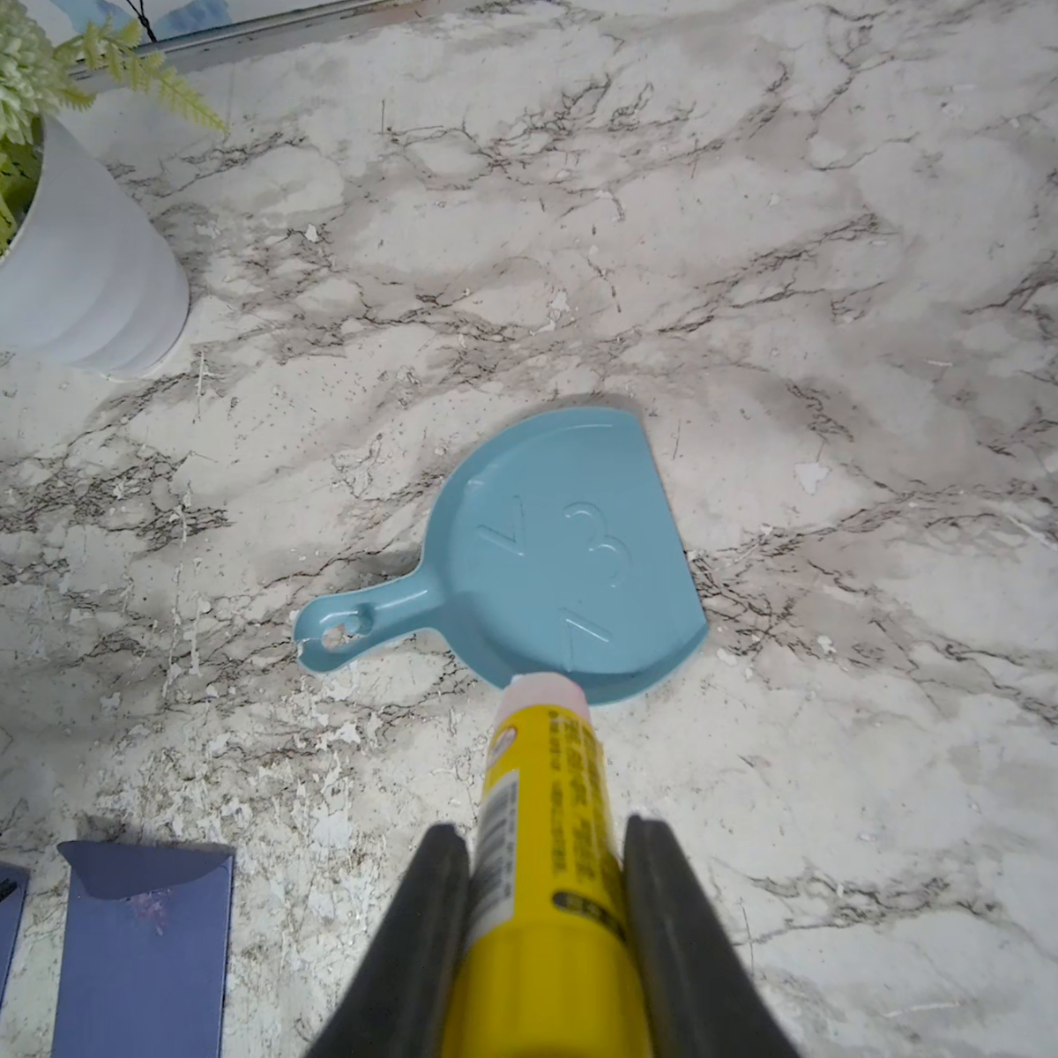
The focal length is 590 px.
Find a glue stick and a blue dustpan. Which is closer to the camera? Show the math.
Glue stick: pixel (547, 994), depth ≈ 5.9 cm
Blue dustpan: pixel (547, 582), depth ≈ 32.0 cm
Comparison: 5.9 < 32.0
Closer: glue stick
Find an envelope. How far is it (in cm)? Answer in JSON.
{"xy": [142, 982], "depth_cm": 33.0}
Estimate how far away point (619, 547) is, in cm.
31.5
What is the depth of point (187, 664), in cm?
36.0
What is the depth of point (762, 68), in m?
0.348
